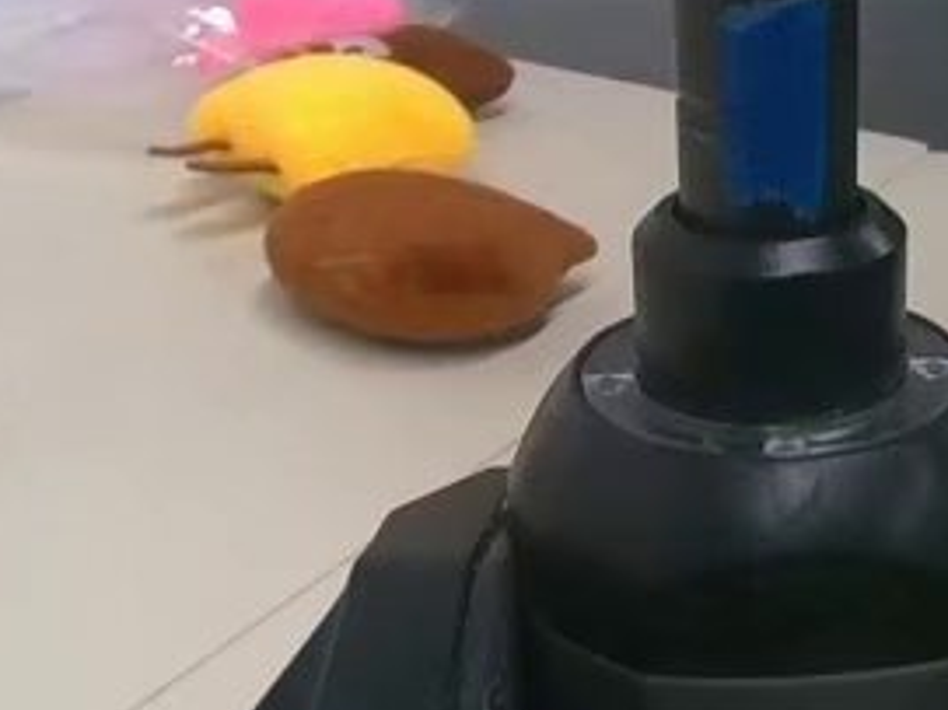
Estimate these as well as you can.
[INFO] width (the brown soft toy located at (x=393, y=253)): 3.8 inches
